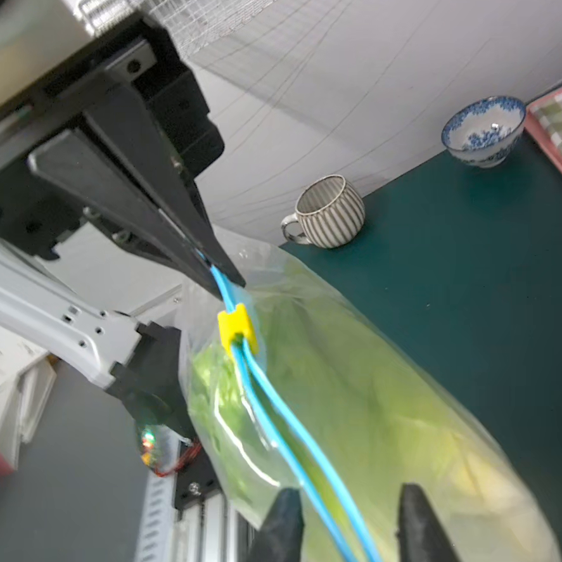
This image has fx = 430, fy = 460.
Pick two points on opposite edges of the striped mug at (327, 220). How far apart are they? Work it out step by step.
Physical size ≈ 11.0 cm
Edge pixels: (301, 194), (348, 241)
Size in pixels = √((348 - 301)² + (241 - 194)²) = 66 px
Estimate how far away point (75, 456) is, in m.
0.634
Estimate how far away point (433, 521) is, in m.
0.081
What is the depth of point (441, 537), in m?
0.076
